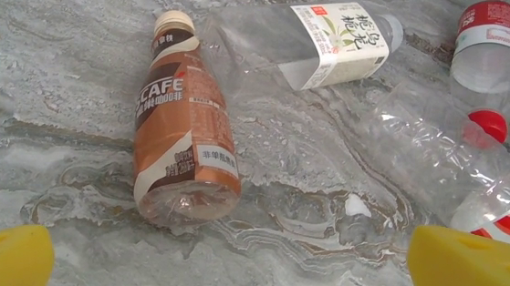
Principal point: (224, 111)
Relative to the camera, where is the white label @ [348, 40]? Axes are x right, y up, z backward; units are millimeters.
(103, 59, -295)
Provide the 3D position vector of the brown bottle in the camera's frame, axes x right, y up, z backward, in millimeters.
(-19, -30, -182)
